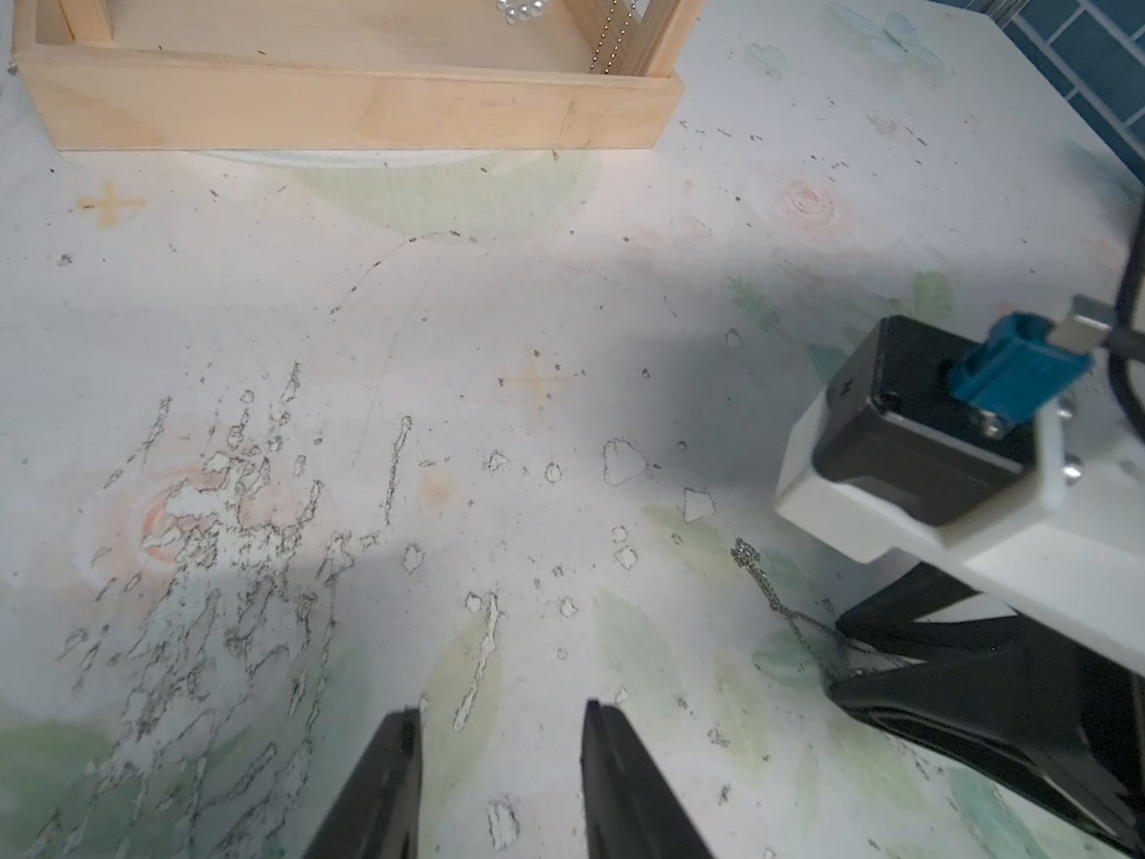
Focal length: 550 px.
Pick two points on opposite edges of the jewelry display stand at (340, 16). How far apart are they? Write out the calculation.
Real size ≈ 28.7 cm
Edges: (15, 16), (696, 16)
Size in pixels = 696 - 15 = 681 px
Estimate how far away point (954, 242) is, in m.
0.37
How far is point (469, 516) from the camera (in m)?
0.20
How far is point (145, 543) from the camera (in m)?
0.17
